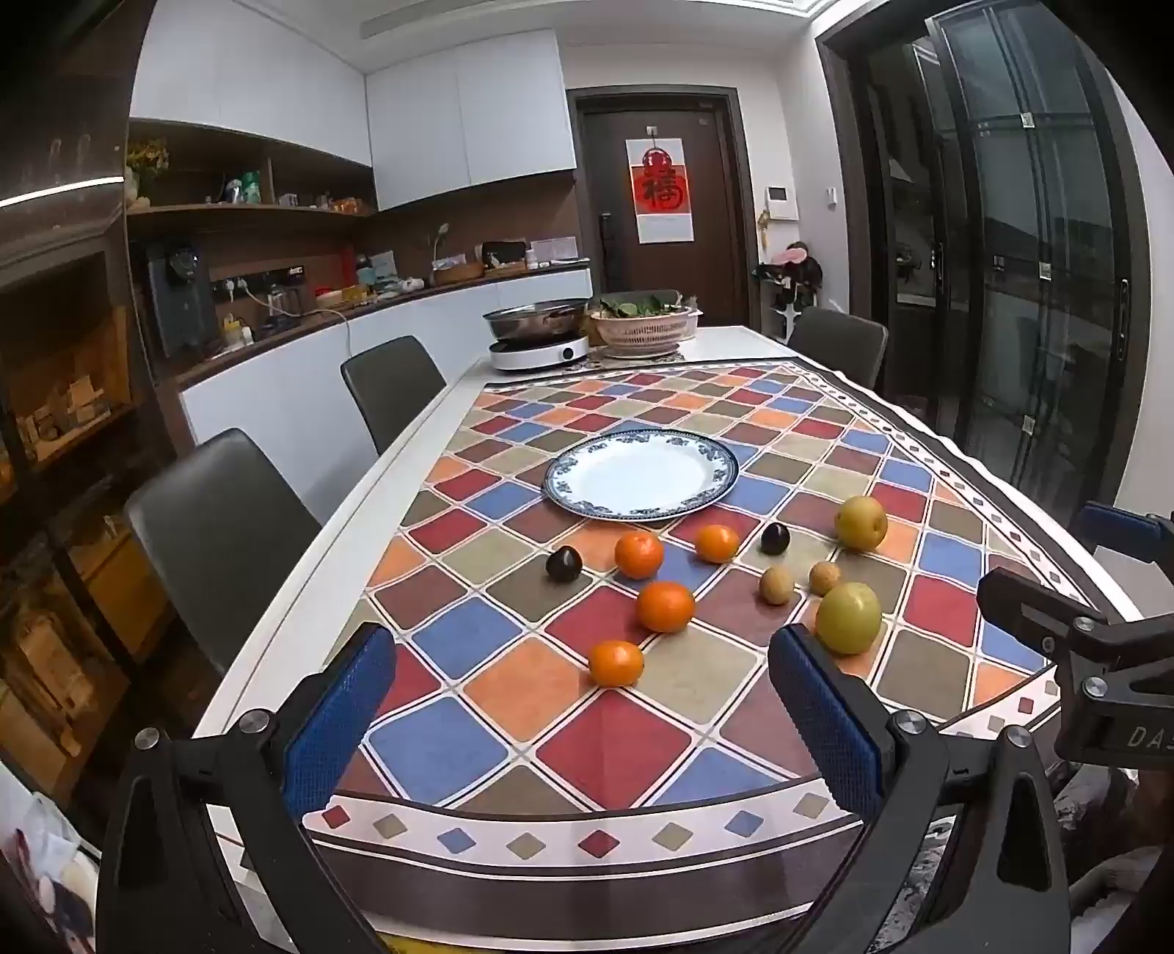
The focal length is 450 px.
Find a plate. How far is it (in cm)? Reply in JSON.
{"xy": [642, 475], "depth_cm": 51.3}
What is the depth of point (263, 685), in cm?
28.4
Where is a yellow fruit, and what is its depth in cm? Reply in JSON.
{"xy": [850, 610], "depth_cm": 24.8}
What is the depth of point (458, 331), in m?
2.089
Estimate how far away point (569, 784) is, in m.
0.214
